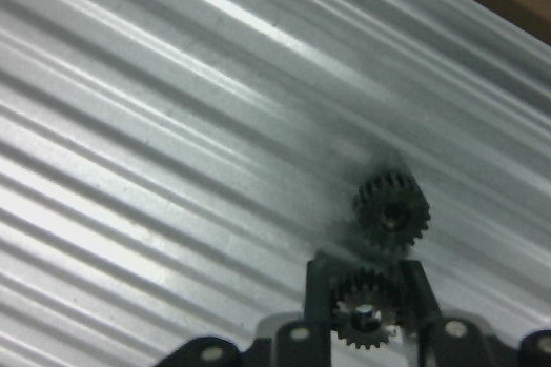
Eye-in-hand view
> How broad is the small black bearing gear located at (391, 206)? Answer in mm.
My estimate is 20 mm.
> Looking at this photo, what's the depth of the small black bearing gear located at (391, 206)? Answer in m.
The depth is 0.144 m.
